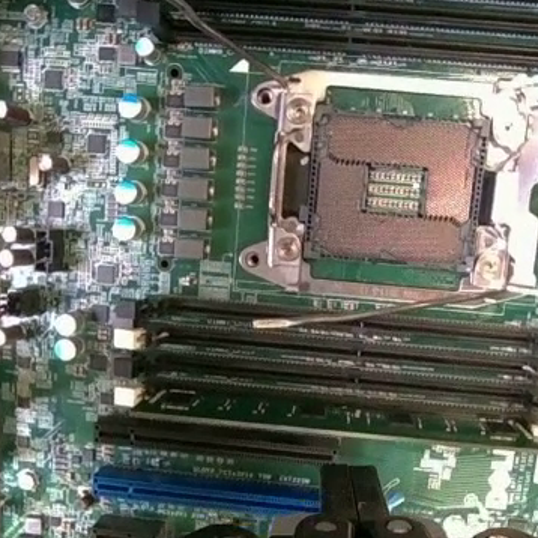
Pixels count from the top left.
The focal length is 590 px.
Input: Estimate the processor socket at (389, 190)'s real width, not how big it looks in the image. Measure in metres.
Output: 0.058 metres
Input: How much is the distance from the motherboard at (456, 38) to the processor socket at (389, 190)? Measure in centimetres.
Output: 5.4 centimetres
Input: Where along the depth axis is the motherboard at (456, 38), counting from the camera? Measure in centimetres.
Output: 19.6 centimetres
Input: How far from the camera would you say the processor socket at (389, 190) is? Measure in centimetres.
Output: 20.4 centimetres
